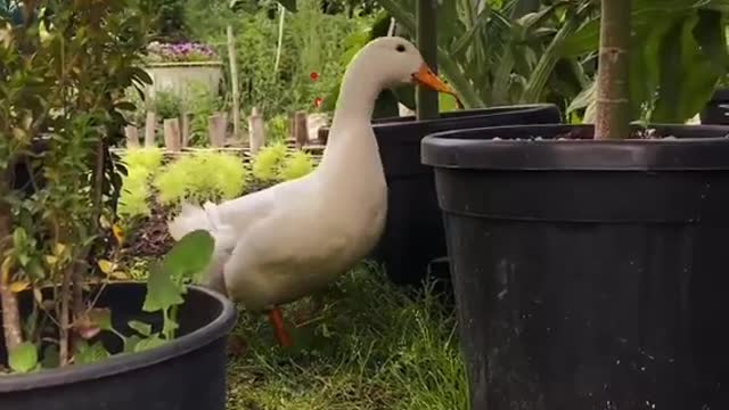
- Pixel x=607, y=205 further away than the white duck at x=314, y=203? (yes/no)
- No
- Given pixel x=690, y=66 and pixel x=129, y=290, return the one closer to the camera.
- Pixel x=129, y=290
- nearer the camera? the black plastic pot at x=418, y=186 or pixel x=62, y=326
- Pixel x=62, y=326
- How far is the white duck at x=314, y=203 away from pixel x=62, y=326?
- 2.3 ft
